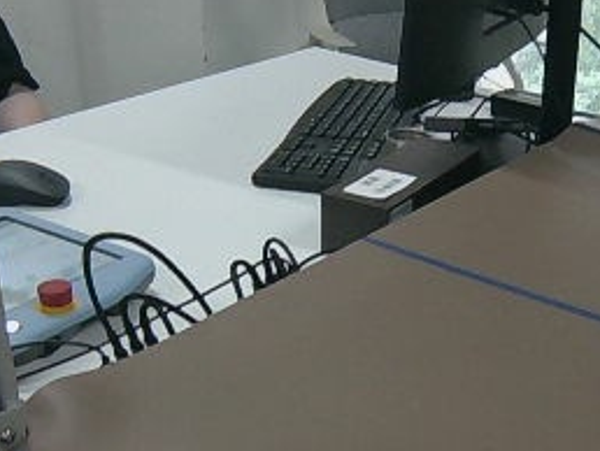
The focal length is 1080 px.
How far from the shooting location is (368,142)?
4.675 feet

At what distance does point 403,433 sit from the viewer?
664 mm

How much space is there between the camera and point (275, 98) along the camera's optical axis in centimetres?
164.3

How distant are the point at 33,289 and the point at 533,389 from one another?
1.629 ft

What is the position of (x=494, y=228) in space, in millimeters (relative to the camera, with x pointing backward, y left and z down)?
(-956, -172, 2)

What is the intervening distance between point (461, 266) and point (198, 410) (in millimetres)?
290

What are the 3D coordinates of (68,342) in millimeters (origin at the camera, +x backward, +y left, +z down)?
(-944, 193, 100)

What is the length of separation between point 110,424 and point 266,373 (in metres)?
0.110

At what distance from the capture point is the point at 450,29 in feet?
3.992

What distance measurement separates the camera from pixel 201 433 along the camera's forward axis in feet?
2.188

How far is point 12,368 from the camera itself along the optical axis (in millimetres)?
645

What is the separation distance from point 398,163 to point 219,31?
1.413m

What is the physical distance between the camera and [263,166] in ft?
4.455

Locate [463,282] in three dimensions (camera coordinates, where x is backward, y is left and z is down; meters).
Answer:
(-0.857, -0.130, 0.044)

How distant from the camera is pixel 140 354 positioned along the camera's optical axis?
29.70 inches

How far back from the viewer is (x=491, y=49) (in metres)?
1.332
